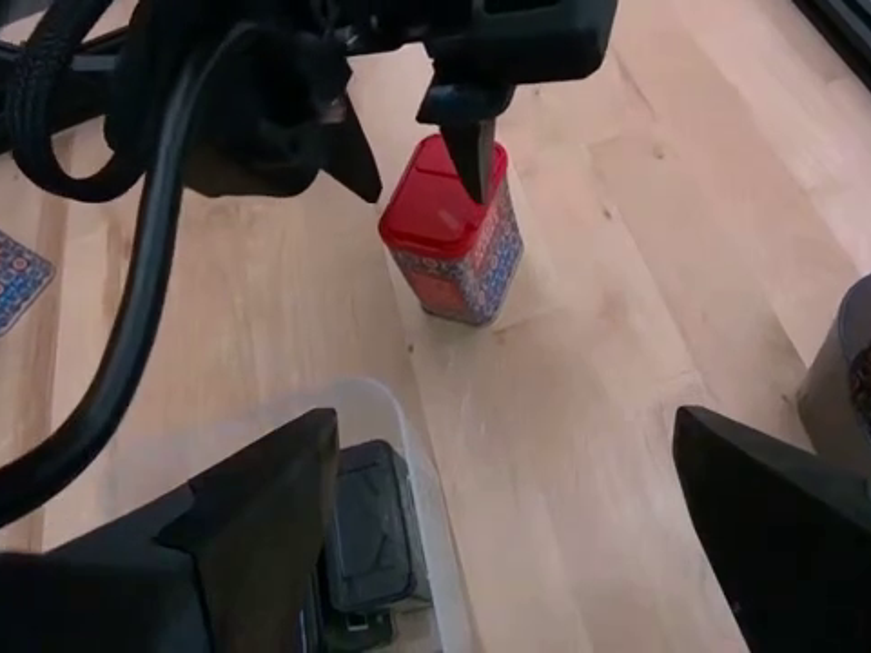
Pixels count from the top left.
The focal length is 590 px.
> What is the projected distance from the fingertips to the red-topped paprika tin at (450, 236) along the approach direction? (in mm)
165 mm.
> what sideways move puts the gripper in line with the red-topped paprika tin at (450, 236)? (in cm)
1.2 cm to the left.
